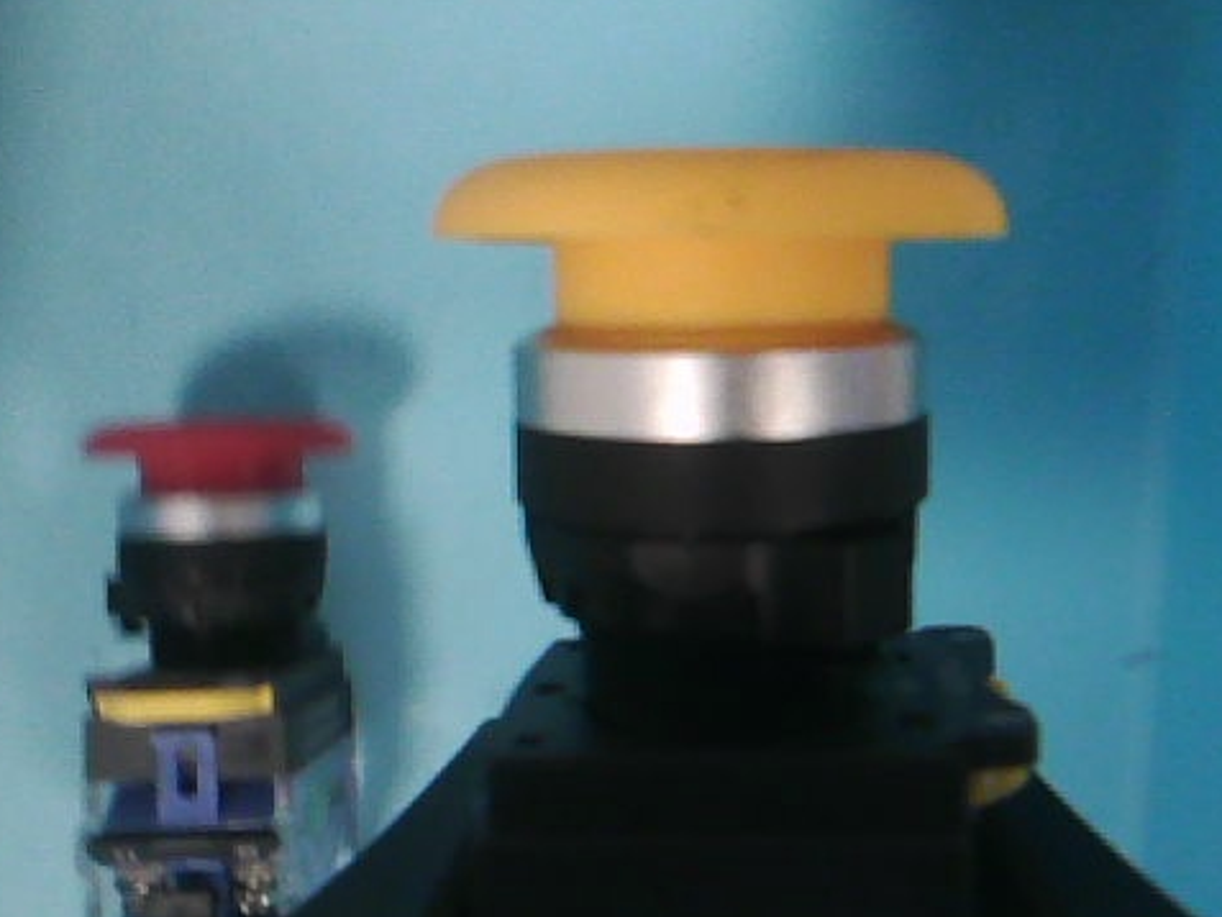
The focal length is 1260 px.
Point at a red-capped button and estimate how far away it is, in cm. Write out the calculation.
Pixel: (203, 454)
Edges: (219, 421), (219, 493)
Size in pixels = 493 - 421 = 72 px
True size ≈ 1.1 cm
Distance from the camera = focal length * true size / size in pixels = 1260 * 1.1 / 72 = 19.2 cm
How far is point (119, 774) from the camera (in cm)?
18.5
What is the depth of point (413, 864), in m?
0.086
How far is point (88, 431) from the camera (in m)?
0.221
